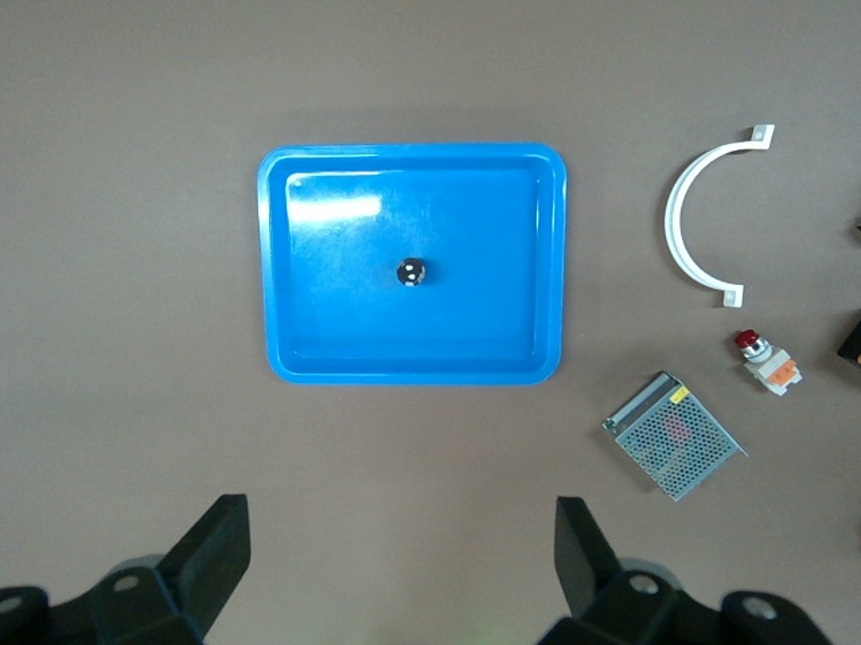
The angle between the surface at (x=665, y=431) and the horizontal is 1°.
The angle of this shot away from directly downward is 10°.
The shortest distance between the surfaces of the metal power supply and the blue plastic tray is 9.3 centimeters.
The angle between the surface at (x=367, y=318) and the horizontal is 0°.
